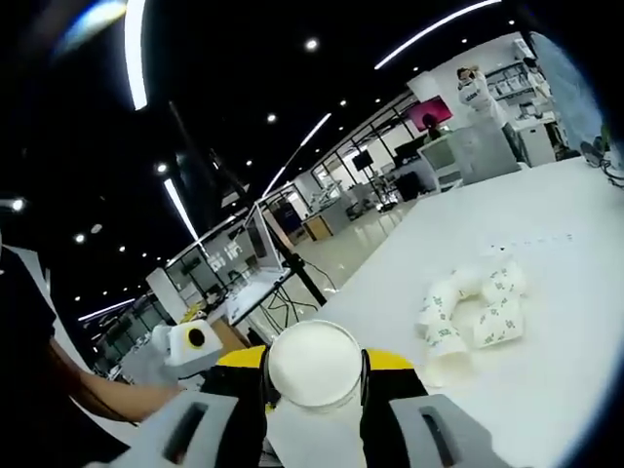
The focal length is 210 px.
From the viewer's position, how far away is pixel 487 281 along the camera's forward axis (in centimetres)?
24.4

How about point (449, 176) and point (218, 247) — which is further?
point (218, 247)

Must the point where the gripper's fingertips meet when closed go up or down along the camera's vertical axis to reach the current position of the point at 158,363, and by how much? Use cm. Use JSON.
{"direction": "down", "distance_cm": 8.2}

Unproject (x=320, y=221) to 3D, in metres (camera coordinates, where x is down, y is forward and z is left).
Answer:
(-0.765, 5.137, -0.162)

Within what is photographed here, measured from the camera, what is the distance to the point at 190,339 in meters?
0.20

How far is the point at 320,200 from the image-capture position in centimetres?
534.3

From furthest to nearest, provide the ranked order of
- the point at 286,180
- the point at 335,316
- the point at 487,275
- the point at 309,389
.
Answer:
1. the point at 286,180
2. the point at 335,316
3. the point at 487,275
4. the point at 309,389

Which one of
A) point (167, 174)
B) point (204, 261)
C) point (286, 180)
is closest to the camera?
point (167, 174)

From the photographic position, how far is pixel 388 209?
4454 mm

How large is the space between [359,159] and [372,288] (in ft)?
13.71

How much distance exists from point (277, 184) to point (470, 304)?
5.78 m

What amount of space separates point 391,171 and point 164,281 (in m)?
6.48

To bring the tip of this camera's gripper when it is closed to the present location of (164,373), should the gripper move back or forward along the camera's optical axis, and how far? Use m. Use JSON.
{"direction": "forward", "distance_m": 0.043}

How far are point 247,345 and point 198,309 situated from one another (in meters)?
0.64

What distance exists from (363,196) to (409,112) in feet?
10.33

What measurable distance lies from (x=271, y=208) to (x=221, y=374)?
5.72 meters

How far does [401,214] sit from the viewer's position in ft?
11.75

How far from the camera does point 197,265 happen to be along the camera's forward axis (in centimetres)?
503.3

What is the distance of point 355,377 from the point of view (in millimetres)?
87

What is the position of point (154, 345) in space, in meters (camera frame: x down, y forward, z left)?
(0.116, 0.177, 0.197)

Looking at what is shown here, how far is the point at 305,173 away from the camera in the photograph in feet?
18.34

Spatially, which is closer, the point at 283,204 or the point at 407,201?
the point at 407,201

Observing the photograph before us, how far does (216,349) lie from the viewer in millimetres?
221

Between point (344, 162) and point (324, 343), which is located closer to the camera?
point (324, 343)

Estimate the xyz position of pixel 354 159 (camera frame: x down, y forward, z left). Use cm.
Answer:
(-204.8, 414.3, -89.4)

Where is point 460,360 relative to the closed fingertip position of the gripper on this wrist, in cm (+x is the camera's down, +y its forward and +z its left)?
(8.3, 5.8, -17.6)

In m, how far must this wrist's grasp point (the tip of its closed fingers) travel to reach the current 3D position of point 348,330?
0.38
